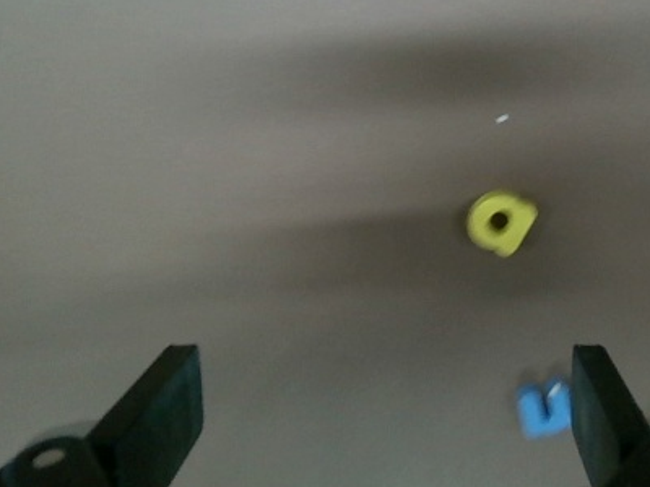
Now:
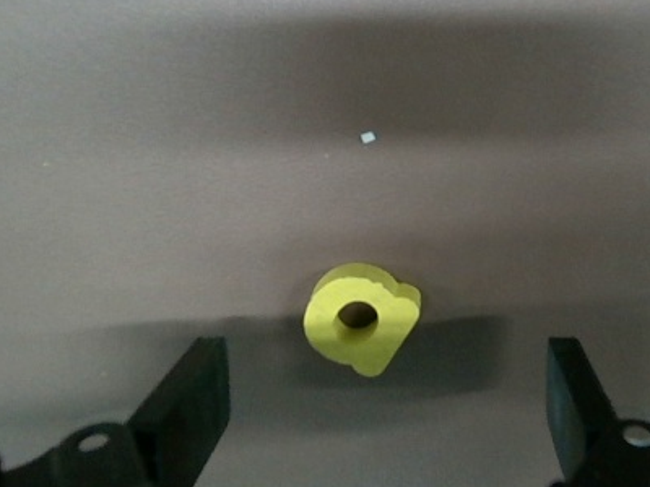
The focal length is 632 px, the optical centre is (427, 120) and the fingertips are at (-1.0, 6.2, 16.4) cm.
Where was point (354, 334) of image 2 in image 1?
[496, 231]
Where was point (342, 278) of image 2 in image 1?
[491, 198]
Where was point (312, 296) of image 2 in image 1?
[477, 204]
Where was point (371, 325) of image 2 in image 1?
[506, 225]
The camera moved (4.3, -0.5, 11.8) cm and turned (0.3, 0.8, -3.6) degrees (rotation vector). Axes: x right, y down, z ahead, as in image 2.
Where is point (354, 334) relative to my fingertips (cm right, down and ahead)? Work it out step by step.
Match in image 1: (496, 231)
Lens distortion: small
Without the rotation = (496, 231) rotated by (-0.3, -0.8, 3.6) degrees = (480, 238)
Disparity in x = 480 - 354 = 126 px
Pixels from centre = 480 - 427 = 53 px
Depth = (focal length * move right - pixels from centre * move ahead) / disparity = (632 * 4.3 - 53 * 11.8) / 126 = (2717.6 - 625.4) / 126 = 2092.2 / 126 = 16.6 cm
Right of the camera = (x - centre x) * depth / focal length = (354 - 427) * 16.6 / 632 = -1.9 cm
Down from the camera = (y - centre y) * depth / focal length = (334 - 120) * 16.6 / 632 = 5.6 cm
From the fingertips = (right, down, depth) - fingertips = (-1.9, 5.6, 16.6) - (-1.0, 6.2, 16.4) = (-0.9, -0.6, 0.2) cm
Is that point where the fingertips would close? yes
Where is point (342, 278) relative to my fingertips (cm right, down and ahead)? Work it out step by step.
Match in image 1: (491, 198)
Lens distortion: small
Without the rotation = (491, 198) rotated by (-0.3, -0.8, 3.6) degrees = (477, 205)
Disparity in x = 477 - 342 = 135 px
Pixels from centre = 477 - 427 = 50 px
Depth = (focal length * move right - pixels from centre * move ahead) / disparity = (632 * 4.3 - 50 * 11.8) / 135 = (2717.6 - 590) / 135 = 2127.6 / 135 = 15.8 cm
Right of the camera = (x - centre x) * depth / focal length = (342 - 427) * 15.8 / 632 = -2.1 cm
Down from the camera = (y - centre y) * depth / focal length = (278 - 120) * 15.8 / 632 = 4.0 cm
From the fingertips = (right, down, depth) - fingertips = (-2.1, 4.0, 15.8) - (-1.0, 6.2, 16.4) = (-1.1, -2.2, -0.6) cm
Is that point where the fingertips would close? no
